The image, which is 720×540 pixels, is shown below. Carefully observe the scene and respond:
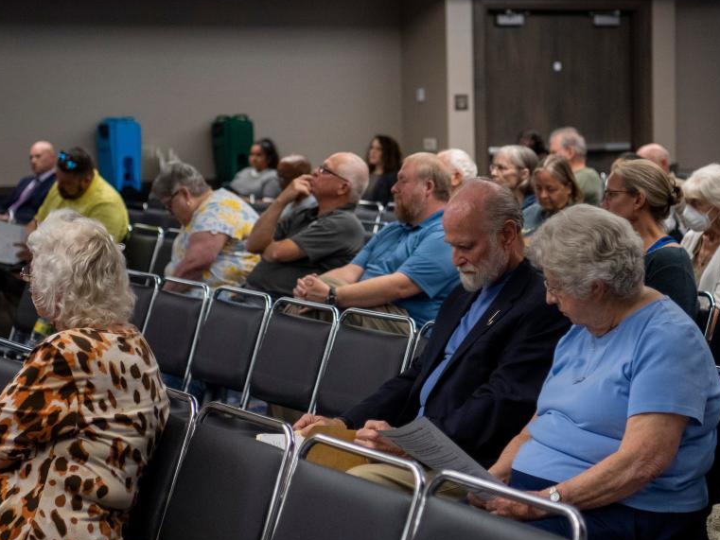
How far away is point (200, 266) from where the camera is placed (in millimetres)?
6368

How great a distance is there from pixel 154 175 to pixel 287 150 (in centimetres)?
168

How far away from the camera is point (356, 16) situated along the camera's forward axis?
14.5 meters

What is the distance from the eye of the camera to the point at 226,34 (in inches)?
547

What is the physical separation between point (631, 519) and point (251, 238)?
361cm

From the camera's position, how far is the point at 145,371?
3143mm

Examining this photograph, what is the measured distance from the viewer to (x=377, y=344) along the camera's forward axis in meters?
4.10

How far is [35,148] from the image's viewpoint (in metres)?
9.60

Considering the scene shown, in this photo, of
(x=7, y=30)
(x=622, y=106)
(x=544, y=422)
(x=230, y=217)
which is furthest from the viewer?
(x=622, y=106)

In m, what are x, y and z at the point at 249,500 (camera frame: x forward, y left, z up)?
(2.77, 0.24, -0.51)

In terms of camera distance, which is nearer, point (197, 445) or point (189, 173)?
point (197, 445)

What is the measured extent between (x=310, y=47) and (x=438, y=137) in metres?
1.81

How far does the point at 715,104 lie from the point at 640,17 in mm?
1626

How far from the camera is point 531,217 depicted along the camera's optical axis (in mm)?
6669

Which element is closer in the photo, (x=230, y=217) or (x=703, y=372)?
(x=703, y=372)

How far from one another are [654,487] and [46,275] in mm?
1603

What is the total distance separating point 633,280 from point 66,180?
5256 mm

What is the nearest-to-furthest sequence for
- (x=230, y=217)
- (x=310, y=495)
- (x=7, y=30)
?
(x=310, y=495), (x=230, y=217), (x=7, y=30)

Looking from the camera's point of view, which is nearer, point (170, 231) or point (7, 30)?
point (170, 231)

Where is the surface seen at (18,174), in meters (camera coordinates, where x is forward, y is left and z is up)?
(12.97, 3.50, 0.98)

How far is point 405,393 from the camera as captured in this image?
3.78m

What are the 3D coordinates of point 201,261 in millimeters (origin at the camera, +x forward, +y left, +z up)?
(6356, 803, 44)

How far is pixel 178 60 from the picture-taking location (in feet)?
44.9
